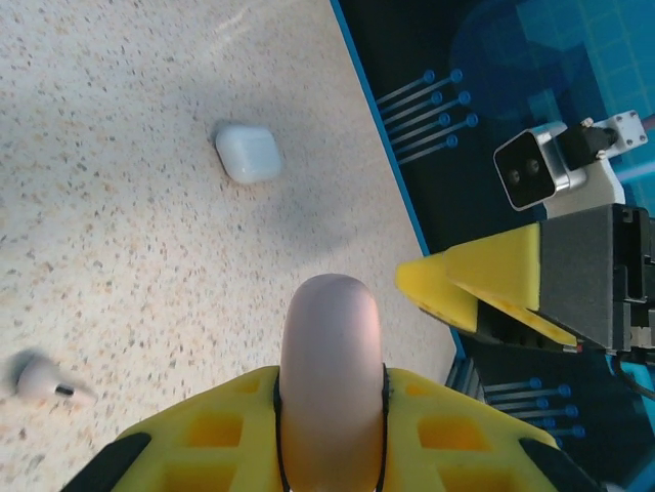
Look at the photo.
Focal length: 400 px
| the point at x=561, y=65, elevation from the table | 26 centimetres |
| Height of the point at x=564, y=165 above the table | 21 centimetres |
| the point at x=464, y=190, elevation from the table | 8 centimetres |
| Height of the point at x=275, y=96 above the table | 0 centimetres |
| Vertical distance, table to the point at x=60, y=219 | 0 centimetres |
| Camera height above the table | 19 centimetres |
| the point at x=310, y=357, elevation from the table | 15 centimetres |
